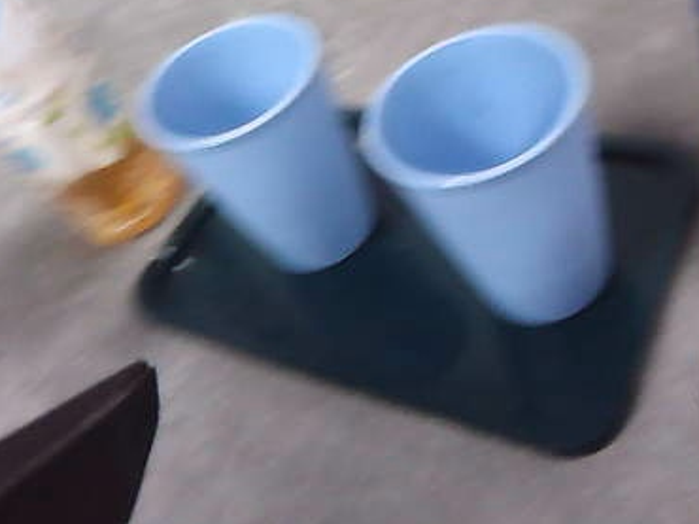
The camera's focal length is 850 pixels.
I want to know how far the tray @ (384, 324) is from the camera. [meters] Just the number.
0.39
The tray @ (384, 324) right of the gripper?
No.
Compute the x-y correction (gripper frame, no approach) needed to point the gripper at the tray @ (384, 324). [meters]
0.02 to the left / 0.13 down
